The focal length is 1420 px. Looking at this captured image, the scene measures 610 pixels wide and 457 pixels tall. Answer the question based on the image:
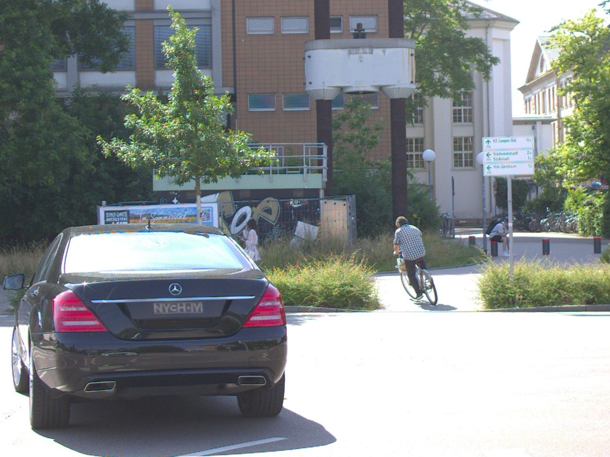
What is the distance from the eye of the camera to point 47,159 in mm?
41265

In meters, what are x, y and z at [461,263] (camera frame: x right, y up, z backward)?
(4.35, -0.96, -39.30)

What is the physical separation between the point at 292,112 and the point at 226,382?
58.1 m

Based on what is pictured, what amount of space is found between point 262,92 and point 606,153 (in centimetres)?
1629

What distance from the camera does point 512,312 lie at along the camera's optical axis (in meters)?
27.1

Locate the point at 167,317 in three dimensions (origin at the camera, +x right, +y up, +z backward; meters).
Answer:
(-0.91, -0.58, -9.36)

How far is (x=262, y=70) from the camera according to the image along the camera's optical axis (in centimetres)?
6706

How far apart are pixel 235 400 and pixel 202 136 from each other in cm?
1906

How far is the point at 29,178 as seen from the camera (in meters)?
41.2

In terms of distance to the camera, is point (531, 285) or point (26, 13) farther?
point (26, 13)

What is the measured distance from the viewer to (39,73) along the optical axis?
40.3 metres

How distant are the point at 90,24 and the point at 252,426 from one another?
3764 centimetres

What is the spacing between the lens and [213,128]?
2979cm

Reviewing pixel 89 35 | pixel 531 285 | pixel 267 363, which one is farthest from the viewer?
pixel 89 35

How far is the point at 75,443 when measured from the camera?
32.3ft

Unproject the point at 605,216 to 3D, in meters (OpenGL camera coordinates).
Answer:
(13.81, 0.54, -65.07)

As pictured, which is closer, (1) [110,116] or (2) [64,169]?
(2) [64,169]

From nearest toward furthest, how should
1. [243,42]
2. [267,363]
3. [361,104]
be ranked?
[267,363], [361,104], [243,42]

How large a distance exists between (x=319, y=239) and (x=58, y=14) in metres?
10.5

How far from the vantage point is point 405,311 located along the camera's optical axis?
27.6 m

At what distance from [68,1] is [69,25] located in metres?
5.64

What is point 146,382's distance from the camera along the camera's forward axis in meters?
9.34

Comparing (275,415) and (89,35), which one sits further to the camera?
(89,35)
